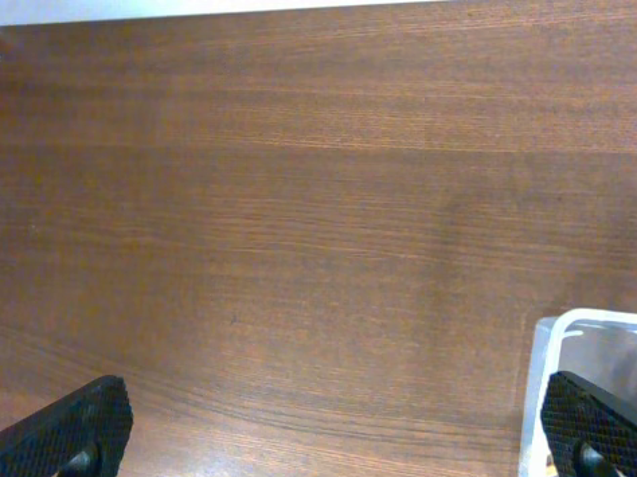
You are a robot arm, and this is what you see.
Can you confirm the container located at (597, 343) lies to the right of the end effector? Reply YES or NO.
YES
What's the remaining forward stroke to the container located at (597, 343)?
215 millimeters
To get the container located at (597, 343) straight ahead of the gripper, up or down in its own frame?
down
